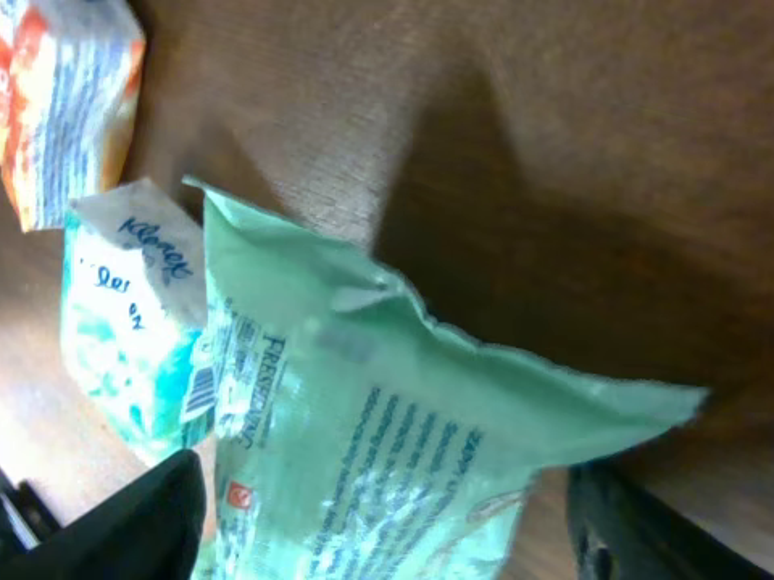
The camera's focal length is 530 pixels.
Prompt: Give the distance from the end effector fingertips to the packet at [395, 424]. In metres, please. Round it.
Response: That's about 0.03 metres.

